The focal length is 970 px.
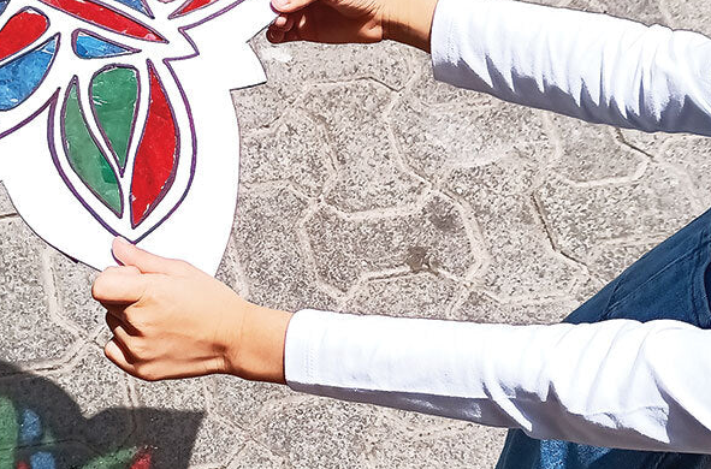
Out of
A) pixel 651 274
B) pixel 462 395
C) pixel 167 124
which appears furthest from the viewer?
pixel 167 124

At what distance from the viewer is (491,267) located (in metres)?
2.24

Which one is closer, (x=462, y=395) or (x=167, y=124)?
(x=462, y=395)

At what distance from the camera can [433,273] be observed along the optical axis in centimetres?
220

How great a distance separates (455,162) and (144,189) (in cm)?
113

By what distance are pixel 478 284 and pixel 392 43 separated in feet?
2.21

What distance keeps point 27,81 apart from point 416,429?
1.08m

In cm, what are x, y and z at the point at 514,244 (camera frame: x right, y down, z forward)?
(37, 2, 227)

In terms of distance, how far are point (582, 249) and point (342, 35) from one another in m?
1.15

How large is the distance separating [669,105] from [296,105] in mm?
1353

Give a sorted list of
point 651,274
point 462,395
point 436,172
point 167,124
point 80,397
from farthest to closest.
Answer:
point 436,172
point 80,397
point 167,124
point 651,274
point 462,395

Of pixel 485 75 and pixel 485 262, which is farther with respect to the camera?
pixel 485 262

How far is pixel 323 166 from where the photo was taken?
2.28m

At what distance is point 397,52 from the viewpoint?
97.4 inches

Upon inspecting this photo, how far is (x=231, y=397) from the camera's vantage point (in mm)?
1996

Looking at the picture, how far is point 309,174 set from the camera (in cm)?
227

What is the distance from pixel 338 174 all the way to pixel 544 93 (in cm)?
113

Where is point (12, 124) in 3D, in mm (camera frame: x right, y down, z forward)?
(-478, -154, 1345)

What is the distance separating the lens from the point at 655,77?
1.10m

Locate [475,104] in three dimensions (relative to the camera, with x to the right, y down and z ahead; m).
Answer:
(0.30, -0.32, 2.43)

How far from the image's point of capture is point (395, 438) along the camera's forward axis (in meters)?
2.00

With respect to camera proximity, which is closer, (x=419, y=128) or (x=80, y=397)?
(x=80, y=397)

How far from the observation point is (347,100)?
238cm
